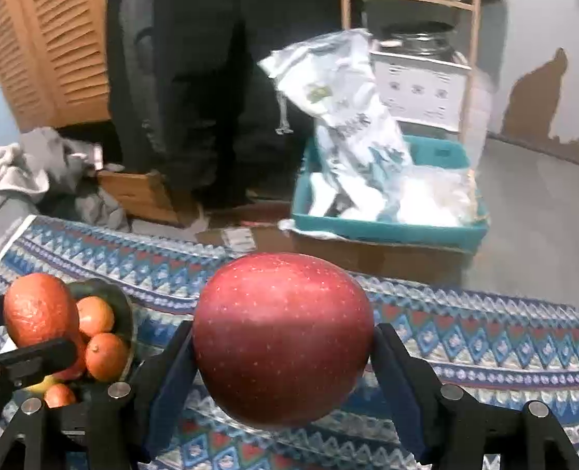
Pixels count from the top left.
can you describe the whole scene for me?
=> a dark gripper is around a big round red fruit over a blue, white and red patterned cloth, with a dark bowl of reddish and orange fruit off to the left. behind the cloth there's a teal bin with a crumpled plastic bag in it, next to something large and black. some grey fabric is bunched up at the left, and there's a white container on a stand at the back.
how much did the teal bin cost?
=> i can't tell its price from a photo.
The spot at pixel <522, 336>: more than 50 centimeters from the lens or not? (yes/no)
=> No
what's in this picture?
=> a round red fruit is up close between two dark gripper fingers, above a patterned cloth with a bowl of fruit at the left and a teal bin behind.
how about the orange at <40, 310>, is it farther than 5 centimeters from the camera
(yes/no)
=> Yes
What is the distance between the spot at pixel <14, 291> and the orange at <40, 310>, measured point to point?
=> Best guess: 2.2 centimeters.
Distance from the spot at pixel <232, 47> to the dark fruit bowl at <120, 301>?
=> Somewhere around 46.9 centimeters.
